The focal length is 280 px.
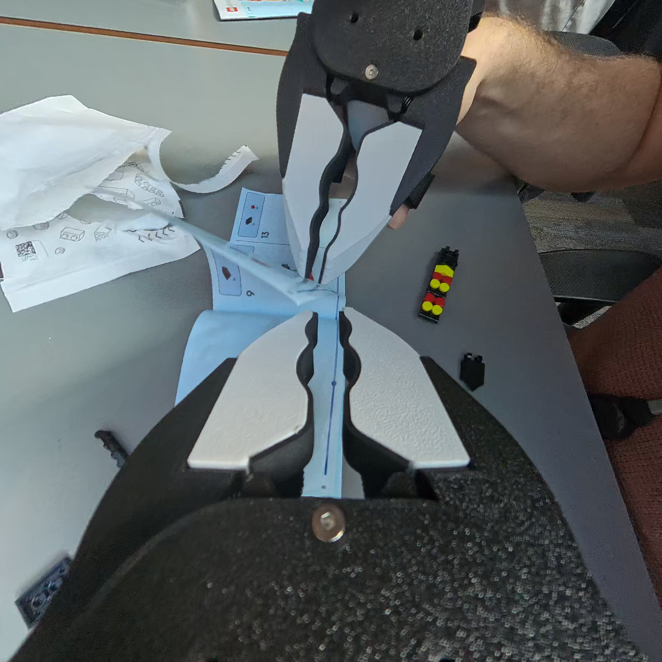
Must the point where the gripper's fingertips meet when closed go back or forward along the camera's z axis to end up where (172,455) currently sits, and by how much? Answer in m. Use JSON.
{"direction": "back", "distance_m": 0.080}

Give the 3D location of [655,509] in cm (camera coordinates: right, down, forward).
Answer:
(20.2, 11.1, 17.3)

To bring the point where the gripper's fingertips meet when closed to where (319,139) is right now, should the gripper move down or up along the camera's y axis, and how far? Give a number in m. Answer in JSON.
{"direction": "up", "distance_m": 0.092}

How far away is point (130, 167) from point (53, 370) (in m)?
0.181

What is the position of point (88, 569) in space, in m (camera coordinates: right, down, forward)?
(-0.041, 0.040, 0.047)

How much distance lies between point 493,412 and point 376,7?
0.239m

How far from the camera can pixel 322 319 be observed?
218 millimetres

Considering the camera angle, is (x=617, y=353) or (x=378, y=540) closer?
(x=378, y=540)

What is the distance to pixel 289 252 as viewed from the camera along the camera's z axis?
24.5 cm

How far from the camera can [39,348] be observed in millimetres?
196

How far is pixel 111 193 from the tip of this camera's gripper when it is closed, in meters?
0.214

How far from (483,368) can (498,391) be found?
20 mm

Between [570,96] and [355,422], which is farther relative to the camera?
[570,96]

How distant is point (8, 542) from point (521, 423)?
1.048 ft

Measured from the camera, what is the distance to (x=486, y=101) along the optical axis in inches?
8.28

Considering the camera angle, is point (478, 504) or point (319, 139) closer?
point (478, 504)

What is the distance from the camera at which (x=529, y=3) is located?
0.541m

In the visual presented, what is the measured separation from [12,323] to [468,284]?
0.358m

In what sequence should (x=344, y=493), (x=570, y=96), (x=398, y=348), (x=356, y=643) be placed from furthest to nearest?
(x=570, y=96), (x=344, y=493), (x=398, y=348), (x=356, y=643)

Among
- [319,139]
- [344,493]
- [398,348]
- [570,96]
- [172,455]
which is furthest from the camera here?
[570,96]

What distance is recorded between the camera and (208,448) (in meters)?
0.065

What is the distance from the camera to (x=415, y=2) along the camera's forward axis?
122 millimetres

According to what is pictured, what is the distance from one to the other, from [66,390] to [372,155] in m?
0.241

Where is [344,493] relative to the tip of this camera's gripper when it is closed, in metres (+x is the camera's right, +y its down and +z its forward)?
(0.009, 0.111, 0.030)

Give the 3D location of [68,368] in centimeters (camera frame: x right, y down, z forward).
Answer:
(-18.1, 2.6, 19.2)

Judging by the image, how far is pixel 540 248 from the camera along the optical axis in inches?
49.21

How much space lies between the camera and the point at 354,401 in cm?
7.8
